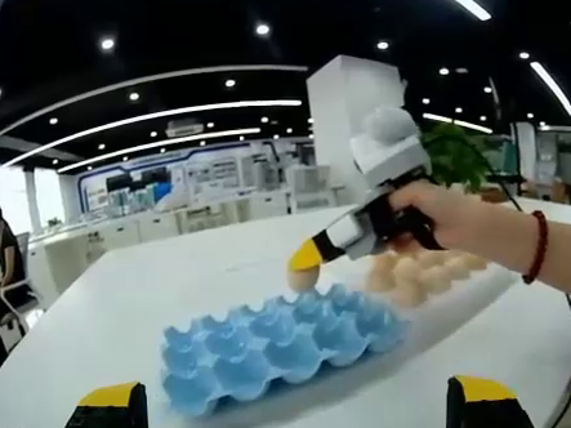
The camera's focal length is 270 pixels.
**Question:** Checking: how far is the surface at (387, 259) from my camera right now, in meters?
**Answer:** Close to 0.378 m.

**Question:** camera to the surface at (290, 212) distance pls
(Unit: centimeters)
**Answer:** Somewhere near 302.8 cm.

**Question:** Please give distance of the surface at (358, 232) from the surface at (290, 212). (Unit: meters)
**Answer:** Looks like 2.792 m.

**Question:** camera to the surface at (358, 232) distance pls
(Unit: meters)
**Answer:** 0.237 m.

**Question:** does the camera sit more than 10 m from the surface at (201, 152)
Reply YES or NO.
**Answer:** NO

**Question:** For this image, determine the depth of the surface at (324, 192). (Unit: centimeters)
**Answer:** The depth is 323.4 cm.

